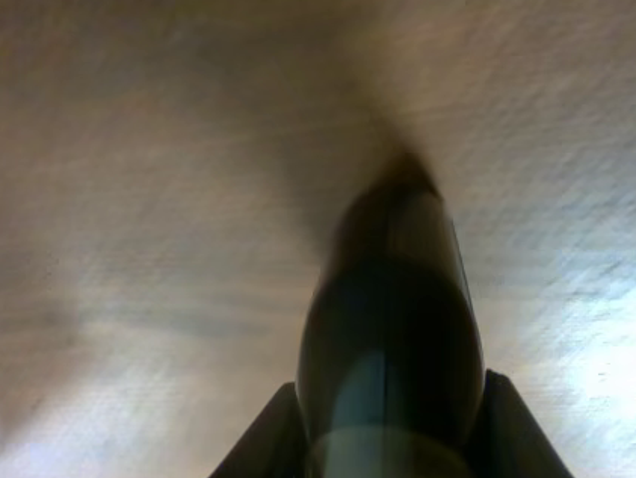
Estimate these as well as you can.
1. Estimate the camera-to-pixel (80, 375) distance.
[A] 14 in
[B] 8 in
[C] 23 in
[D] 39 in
[B] 8 in
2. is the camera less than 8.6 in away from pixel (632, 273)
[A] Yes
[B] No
[A] Yes
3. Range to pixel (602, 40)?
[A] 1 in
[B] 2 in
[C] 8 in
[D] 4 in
[D] 4 in
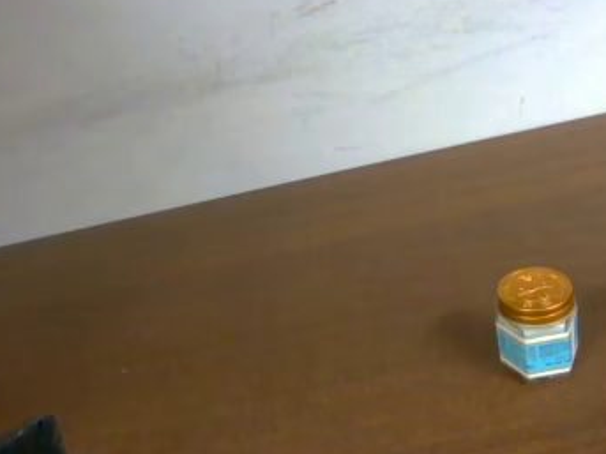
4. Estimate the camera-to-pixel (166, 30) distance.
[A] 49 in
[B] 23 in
[B] 23 in
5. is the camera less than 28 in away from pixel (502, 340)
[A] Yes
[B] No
[A] Yes
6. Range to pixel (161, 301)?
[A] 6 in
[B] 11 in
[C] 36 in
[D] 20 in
[D] 20 in
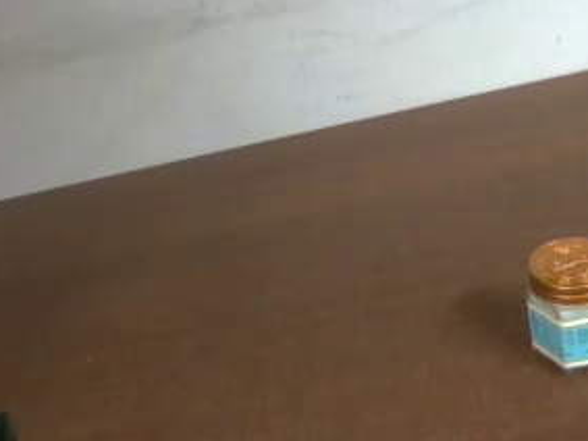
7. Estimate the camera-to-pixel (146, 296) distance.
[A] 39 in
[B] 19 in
[B] 19 in
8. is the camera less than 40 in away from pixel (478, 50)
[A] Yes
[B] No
[A] Yes
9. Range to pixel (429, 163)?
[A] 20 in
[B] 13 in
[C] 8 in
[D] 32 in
[A] 20 in
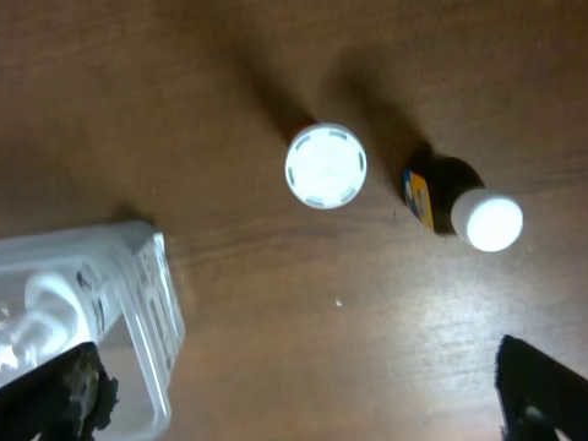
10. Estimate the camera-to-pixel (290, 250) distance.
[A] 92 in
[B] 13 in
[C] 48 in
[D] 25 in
[B] 13 in
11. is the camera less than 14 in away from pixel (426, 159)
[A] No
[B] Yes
[B] Yes
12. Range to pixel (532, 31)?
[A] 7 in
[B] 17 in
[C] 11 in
[C] 11 in
